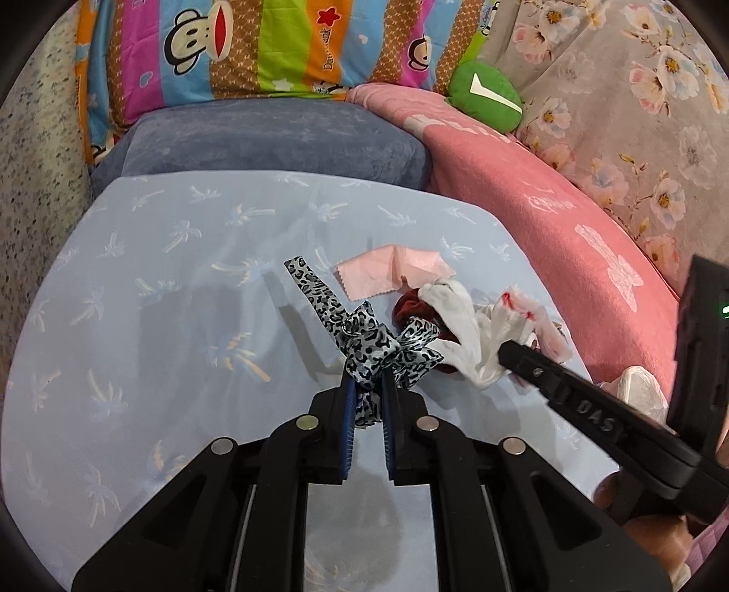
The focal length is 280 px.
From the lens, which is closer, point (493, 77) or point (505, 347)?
point (505, 347)

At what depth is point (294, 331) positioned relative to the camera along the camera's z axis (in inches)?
8.35

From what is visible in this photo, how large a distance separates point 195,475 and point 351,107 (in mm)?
929

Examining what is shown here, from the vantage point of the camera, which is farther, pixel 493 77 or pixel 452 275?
pixel 493 77

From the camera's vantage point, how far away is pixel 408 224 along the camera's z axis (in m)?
0.346

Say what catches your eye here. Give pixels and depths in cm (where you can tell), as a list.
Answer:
- glove (459, 333): 20.7 cm
- green plush (487, 96): 85.6 cm
- striped monkey-print pillow (255, 46)
- leopard-print ribbon scrunchie (368, 344): 12.6 cm
- pale blue palm-print cloth (160, 283): 20.1 cm
- pink blanket (569, 219): 47.8 cm

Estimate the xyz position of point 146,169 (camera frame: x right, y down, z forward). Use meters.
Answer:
(-0.366, -0.211, 0.312)

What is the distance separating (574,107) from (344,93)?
882 millimetres

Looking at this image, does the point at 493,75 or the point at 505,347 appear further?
the point at 493,75

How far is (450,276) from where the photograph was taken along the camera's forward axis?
0.305m

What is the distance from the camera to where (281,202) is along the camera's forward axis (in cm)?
30.8

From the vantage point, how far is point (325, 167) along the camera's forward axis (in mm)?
518

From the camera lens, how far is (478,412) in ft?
0.682

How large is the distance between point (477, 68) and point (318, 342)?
4.148ft

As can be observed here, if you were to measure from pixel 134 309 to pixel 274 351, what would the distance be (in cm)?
13.7

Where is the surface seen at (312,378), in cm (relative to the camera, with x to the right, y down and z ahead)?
(-4.2, 5.8, 19.3)

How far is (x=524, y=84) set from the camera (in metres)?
0.820

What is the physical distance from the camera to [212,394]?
6.41 inches
